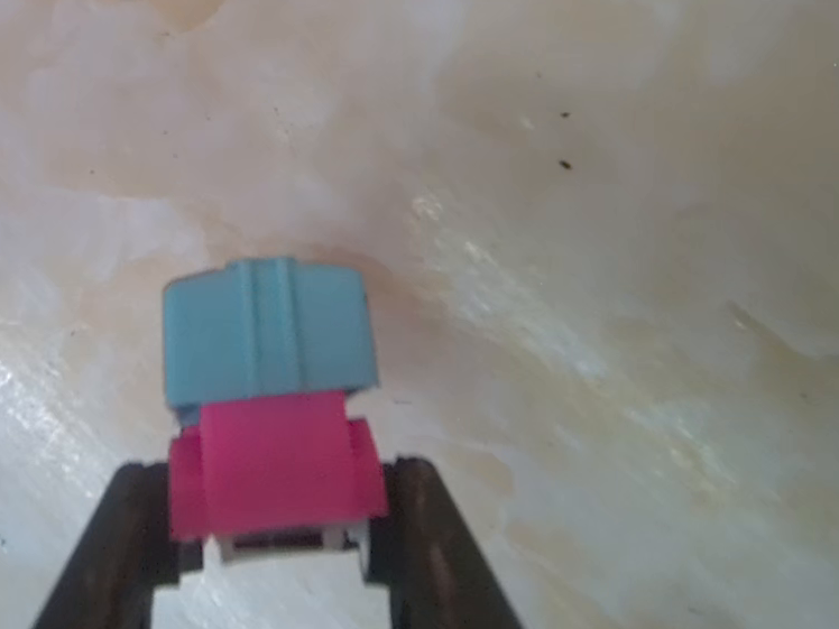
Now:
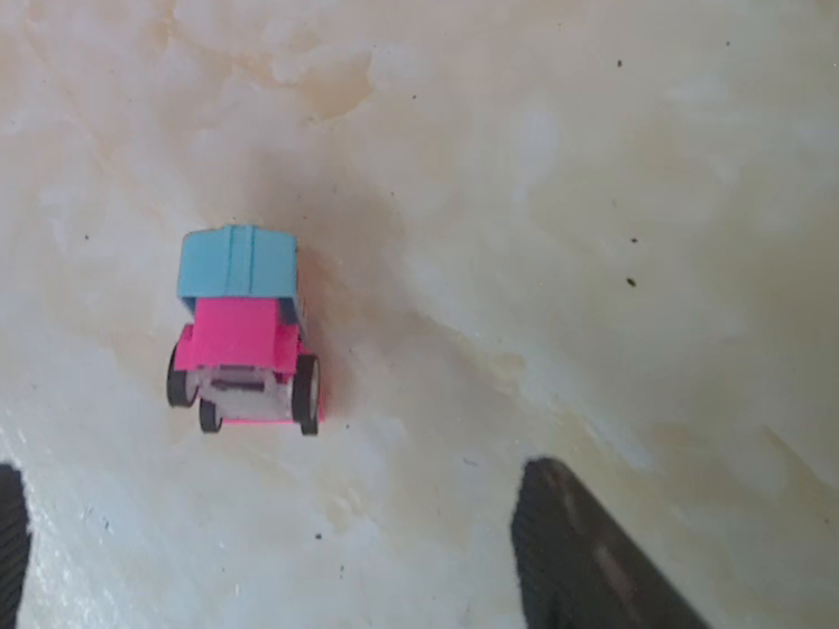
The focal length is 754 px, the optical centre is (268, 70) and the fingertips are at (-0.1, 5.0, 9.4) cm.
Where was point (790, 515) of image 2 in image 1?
[763, 395]
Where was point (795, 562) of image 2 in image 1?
[772, 445]
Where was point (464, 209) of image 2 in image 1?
[362, 111]
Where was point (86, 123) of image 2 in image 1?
out of view
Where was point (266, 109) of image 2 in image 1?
[110, 31]
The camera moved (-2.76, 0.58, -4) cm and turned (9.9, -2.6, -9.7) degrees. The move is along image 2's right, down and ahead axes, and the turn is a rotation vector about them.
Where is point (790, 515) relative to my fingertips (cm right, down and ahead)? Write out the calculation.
In image 1: (763, 395)
Lens distortion: small
With the camera's turn undone = (763, 395) rotated by (-9.9, 2.6, 9.7) degrees = (789, 675)
Parallax in y = 675 - 515 = 160 px
Pixels from centre = 675 - 70 = 605 px
Depth = (focal length × move down - pixels from centre × move ahead) / parallax = (754 × 0.58 - 605 × (-4)) / 160 = (437.32 - (-2420)) / 160 = 2857.32 / 160 = 17.9 cm
Right of the camera ≈ 12.4 cm
Down from the camera ≈ 9.9 cm
Offset = (right, down, depth) - fingertips = (12.4, 9.9, 17.9) - (-0.1, 5.0, 9.4) = (12.5, 4.9, 8.5) cm
Between the fingers? no
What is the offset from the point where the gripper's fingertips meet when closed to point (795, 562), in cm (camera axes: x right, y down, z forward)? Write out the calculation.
In image 1: (772, 445)
Lens distortion: small
With the camera's turn undone = (772, 445) rotated by (-9.9, 2.6, 9.7) degrees = (796, 742)
Parallax in y = 742 - 562 = 180 px
Pixels from centre = 742 - 70 = 672 px
Depth = (focal length × move down - pixels from centre × move ahead) / parallax = (754 × 0.58 - 672 × (-4)) / 180 = (437.32 - (-2688)) / 180 = 3125.32 / 180 = 17.4 cm
Right of the camera ≈ 12.2 cm
Down from the camera ≈ 10.7 cm
Offset = (right, down, depth) - fingertips = (12.2, 10.7, 17.4) - (-0.1, 5.0, 9.4) = (12.3, 5.7, 8.0) cm
Between the fingers? no
